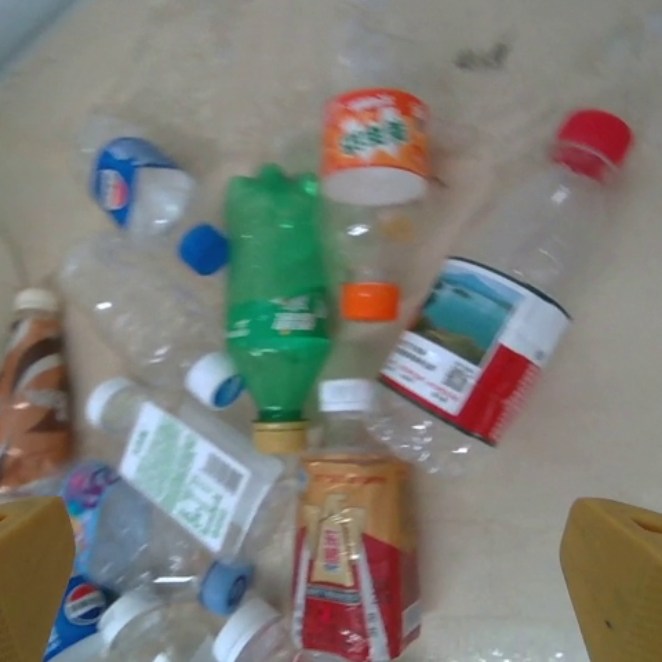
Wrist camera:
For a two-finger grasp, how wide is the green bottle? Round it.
about 6cm
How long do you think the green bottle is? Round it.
about 16cm
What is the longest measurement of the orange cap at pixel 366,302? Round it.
about 3cm
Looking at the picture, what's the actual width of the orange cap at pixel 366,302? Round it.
about 2cm
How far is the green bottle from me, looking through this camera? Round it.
about 29cm
